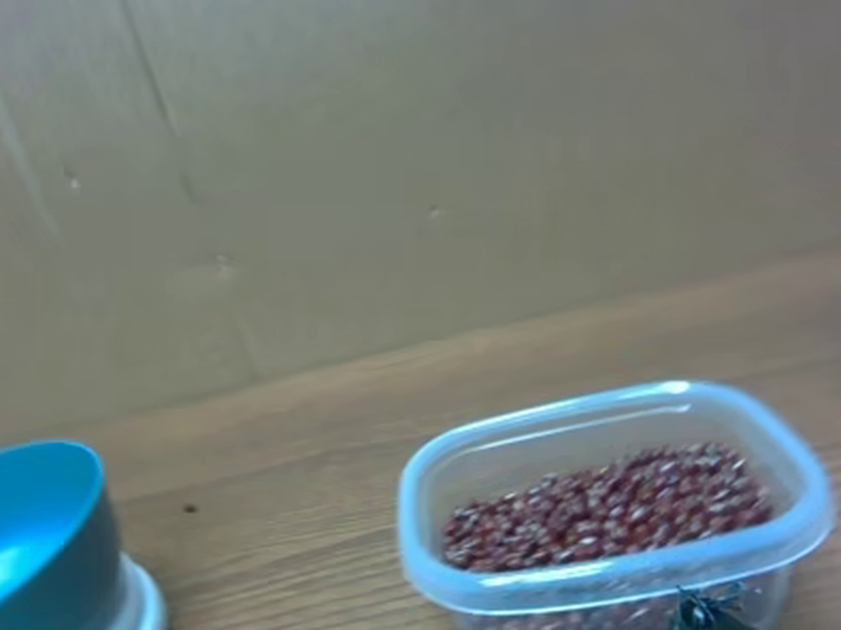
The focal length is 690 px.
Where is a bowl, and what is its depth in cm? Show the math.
Location: (565, 620)
Edges: (409, 580), (827, 481)
Apparent span = √((827 − 409)² + (580 − 481)²) = 430 px
True span ≈ 15.3 cm
Depth = focal length × true span / apparent span = 690 × 15.3 / 430 = 24.6 cm
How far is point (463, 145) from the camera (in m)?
0.549
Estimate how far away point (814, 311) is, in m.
0.475
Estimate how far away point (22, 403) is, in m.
0.689
